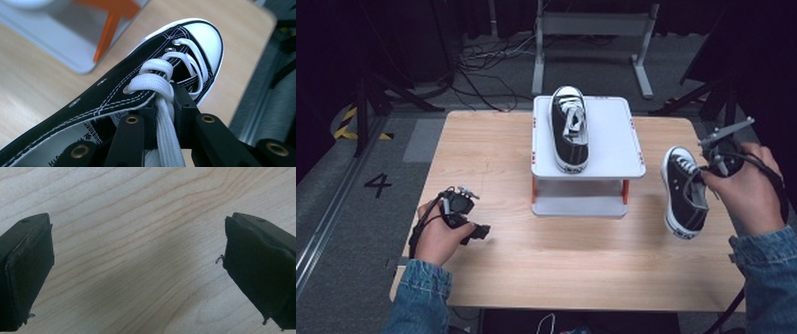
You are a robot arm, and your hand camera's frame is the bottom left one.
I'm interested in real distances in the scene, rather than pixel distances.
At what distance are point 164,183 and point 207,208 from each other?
0.088 feet

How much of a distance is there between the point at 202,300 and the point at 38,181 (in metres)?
0.108

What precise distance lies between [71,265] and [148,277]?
4.1 centimetres

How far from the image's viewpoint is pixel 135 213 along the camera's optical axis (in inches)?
4.96

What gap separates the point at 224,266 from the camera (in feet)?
0.356

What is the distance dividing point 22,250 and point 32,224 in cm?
1.8

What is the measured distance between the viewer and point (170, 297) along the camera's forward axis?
127mm

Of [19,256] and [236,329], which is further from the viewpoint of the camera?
[236,329]

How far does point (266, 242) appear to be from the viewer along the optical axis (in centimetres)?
8.3

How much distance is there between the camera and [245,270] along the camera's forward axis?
0.094m

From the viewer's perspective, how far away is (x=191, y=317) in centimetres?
12.8

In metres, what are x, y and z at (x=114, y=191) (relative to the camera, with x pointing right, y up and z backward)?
(-0.018, 0.032, -0.125)

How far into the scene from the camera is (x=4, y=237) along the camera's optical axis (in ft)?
0.248

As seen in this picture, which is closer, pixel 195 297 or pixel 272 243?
pixel 272 243

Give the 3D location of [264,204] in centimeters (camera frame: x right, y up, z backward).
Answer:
(6.4, 2.6, -13.5)

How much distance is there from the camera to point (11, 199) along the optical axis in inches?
4.64

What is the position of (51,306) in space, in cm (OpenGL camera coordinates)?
(-5.0, -2.9, -11.9)

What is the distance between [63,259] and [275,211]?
0.388ft

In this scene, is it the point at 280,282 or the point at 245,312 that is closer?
the point at 280,282

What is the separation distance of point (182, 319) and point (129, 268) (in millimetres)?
38

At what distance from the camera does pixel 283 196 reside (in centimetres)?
13.7
